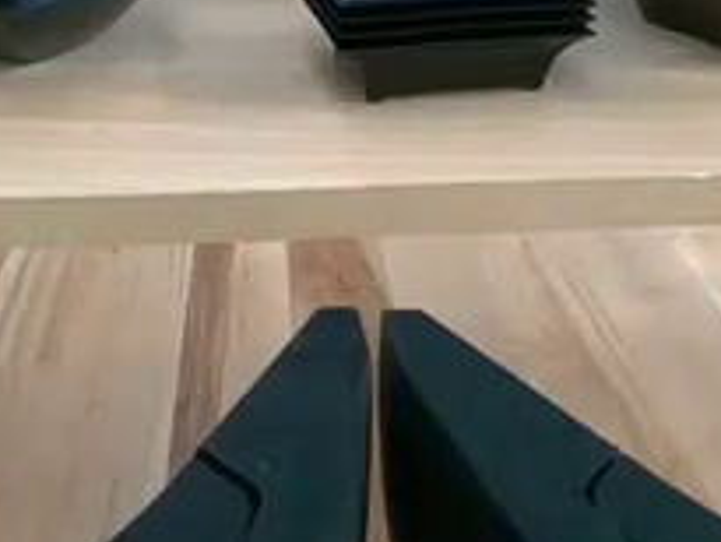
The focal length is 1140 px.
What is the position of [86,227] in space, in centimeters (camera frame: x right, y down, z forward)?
(-5.7, -0.9, 23.1)

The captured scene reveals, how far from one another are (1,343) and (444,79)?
26.8 centimetres

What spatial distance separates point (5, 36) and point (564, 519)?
0.876 ft

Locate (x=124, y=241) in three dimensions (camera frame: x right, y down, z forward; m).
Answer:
(-0.049, -0.006, 0.234)

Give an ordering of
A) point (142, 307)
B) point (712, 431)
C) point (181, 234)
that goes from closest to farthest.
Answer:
point (181, 234) < point (712, 431) < point (142, 307)

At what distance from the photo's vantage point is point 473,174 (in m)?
0.240

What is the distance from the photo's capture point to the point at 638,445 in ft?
1.341

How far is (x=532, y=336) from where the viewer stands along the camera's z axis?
472 mm

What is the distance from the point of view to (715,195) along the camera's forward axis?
0.797 feet

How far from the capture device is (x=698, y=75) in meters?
0.295

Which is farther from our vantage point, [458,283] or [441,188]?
[458,283]

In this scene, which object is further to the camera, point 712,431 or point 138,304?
point 138,304

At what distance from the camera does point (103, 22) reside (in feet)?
1.069

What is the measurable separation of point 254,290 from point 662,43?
9.45 inches

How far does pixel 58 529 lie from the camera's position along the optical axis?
1.220 feet

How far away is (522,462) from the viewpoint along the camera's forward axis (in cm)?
7.5

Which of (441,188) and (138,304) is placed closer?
(441,188)

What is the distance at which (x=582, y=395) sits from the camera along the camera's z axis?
0.434 meters

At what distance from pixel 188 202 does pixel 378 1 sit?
0.071m

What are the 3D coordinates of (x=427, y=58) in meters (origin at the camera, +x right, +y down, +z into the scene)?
(0.015, -0.051, 0.271)

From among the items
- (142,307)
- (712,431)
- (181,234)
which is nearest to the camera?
(181,234)

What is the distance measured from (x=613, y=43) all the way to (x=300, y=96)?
0.314ft

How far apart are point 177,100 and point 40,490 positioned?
0.173m
